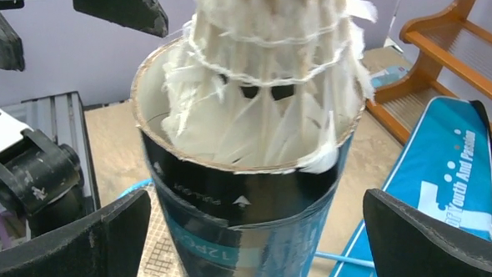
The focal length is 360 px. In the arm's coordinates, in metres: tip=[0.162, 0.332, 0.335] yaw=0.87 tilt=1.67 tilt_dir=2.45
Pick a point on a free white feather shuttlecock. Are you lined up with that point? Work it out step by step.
Free white feather shuttlecock: pixel (267, 43)
Going straight down, the gripper lands: below the picture
Offset right in the picture ≈ 0.000 m
Offset up in the picture ≈ -0.016 m, ignoring height (the point only appears above the landing spot because of the viewpoint)
Picture right, in the arm's axes = (cos(yaw), sin(yaw)) = (cos(0.87), sin(0.87)) = (0.645, 0.764)
Picture up, in the arm's axes = (-sin(yaw), cos(yaw)) = (-0.764, 0.645)
Move = offset right × picture right + offset up × picture up = 0.000 × (0.645, 0.764) + (-0.016) × (-0.764, 0.645) = (0.012, -0.010) m
New position = tip + move = (0.162, 0.332) + (0.012, -0.010) = (0.174, 0.322) m
Distance to move = √(0.012² + (-0.010)²) = 0.016 m
Lined up (within 0.02 m)? 0.016 < 0.02, so yes
